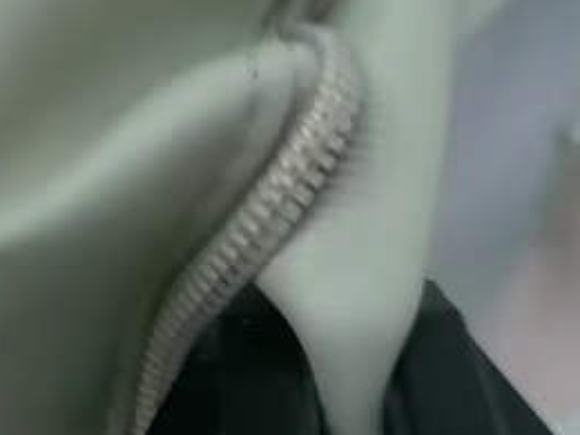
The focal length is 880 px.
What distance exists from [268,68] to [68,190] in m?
0.020

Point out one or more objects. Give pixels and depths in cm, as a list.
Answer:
- zipper [266, 208]: 7.1 cm

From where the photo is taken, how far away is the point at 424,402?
6.4 cm

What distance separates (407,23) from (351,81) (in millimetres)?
11

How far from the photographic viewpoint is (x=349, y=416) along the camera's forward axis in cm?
6.6

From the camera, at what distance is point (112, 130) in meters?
0.071

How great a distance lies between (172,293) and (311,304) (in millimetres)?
14

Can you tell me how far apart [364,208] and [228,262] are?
0.012 m

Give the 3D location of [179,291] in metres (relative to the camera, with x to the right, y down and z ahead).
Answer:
(-0.009, 0.006, 0.074)

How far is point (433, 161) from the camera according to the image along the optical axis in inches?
2.99

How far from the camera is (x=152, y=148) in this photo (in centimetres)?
6.9

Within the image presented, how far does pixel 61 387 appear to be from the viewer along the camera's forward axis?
7.6cm

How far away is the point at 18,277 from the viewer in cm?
6.7

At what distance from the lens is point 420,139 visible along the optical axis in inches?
2.96

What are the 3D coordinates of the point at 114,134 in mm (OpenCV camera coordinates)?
(-14, -7, 70)
